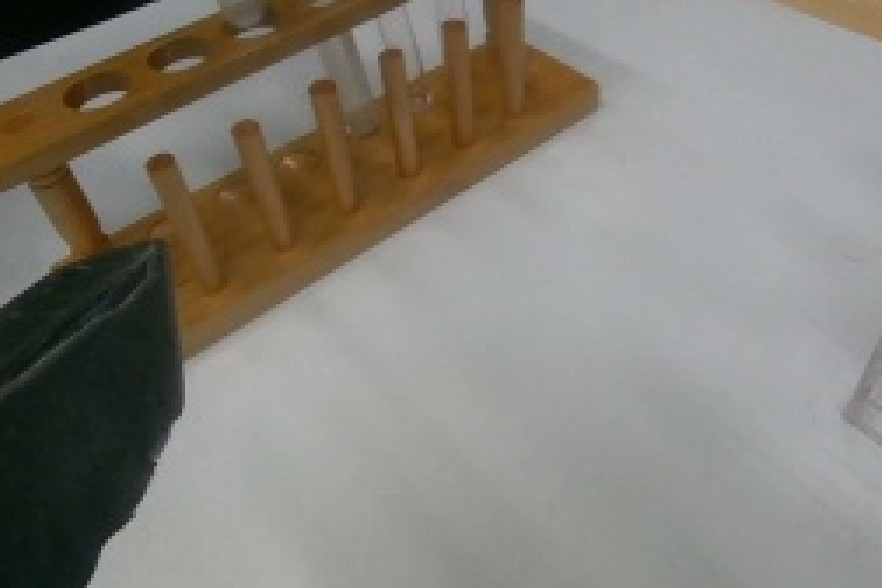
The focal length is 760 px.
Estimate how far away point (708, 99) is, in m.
0.366
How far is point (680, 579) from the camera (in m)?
0.210
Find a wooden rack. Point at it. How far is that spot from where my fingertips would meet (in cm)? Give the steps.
Where the fingertips would meet: at (531, 271), depth ≈ 11.2 cm
Wooden rack: at (264, 229), depth ≈ 30.2 cm
Forward = object depth - fingertip depth = 30.2 - 11.2 = 19.0 cm
Right of the fingertips ≈ -9.1 cm
Down from the fingertips ≈ -0.5 cm
Straight-line distance = sqrt(forward^2 + right^2 + down^2) = sqrt(19.0^2 + (-9.1)^2 + (-0.5)^2) = 21.1 cm
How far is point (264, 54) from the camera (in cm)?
26.8
